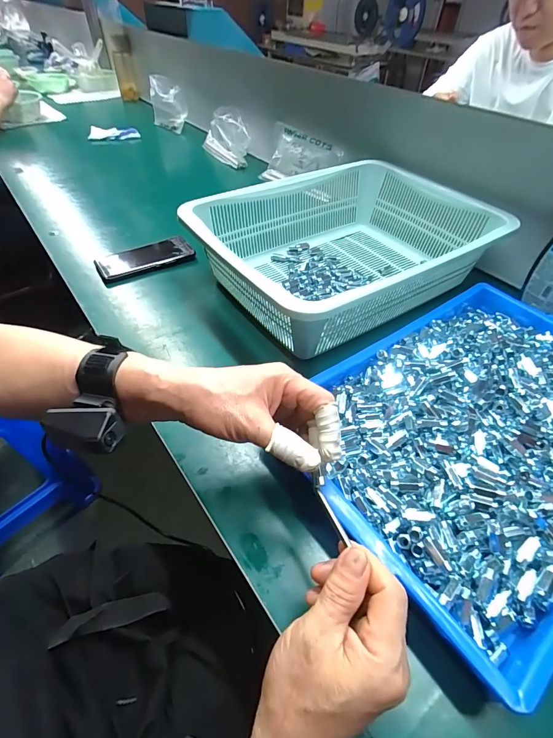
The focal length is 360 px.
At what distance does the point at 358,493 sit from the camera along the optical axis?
0.336 meters

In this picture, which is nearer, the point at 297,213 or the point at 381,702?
the point at 381,702

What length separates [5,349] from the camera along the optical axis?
0.312 metres

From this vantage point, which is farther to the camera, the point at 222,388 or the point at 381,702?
the point at 222,388

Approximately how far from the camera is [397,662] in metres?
0.211

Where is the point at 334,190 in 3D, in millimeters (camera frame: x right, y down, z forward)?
(108, -332, 679)

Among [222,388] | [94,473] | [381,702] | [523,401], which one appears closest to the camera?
[381,702]

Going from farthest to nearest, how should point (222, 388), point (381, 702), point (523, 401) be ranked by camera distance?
point (523, 401)
point (222, 388)
point (381, 702)

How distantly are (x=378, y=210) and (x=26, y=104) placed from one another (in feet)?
4.010

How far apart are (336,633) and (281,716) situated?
0.175 feet

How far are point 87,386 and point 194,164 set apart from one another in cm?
111.1

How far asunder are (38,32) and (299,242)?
234.5cm

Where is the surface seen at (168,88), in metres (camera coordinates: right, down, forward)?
(-0.332, -0.857, 1.114)

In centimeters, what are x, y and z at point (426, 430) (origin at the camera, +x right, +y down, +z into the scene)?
(14.8, 6.1, 36.0)

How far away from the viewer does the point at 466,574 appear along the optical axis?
0.291 metres

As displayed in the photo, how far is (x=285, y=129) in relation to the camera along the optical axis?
84.9 cm

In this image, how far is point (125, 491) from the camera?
3.795 ft

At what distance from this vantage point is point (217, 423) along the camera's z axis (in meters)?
0.276

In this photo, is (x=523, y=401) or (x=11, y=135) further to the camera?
(x=11, y=135)

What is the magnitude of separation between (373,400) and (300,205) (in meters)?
0.414

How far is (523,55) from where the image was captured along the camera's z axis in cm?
93.3

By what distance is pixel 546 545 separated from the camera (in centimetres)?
29.5

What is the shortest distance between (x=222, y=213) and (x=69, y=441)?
0.426 m
